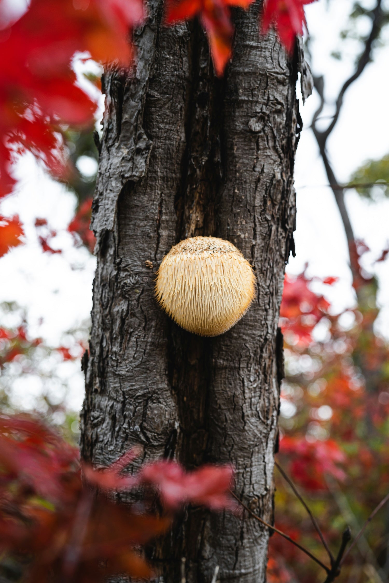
Which one is deeper in the image, the lion's mane mushroom at [205, 284] or the red maple leaf at [190, 484]?
a: the red maple leaf b: the lion's mane mushroom
b
What's the distance to the thin twig at [308, 511] from the camera position?
a: 89 cm b: 58 cm
b
Estimate depth: the bare branch at [282, 534].
a: 51 cm b: 109 cm
a
How far from the lion's mane mushroom at [205, 284] is the bare branch at [282, 534]?
a: 20 cm b: 31 cm
b
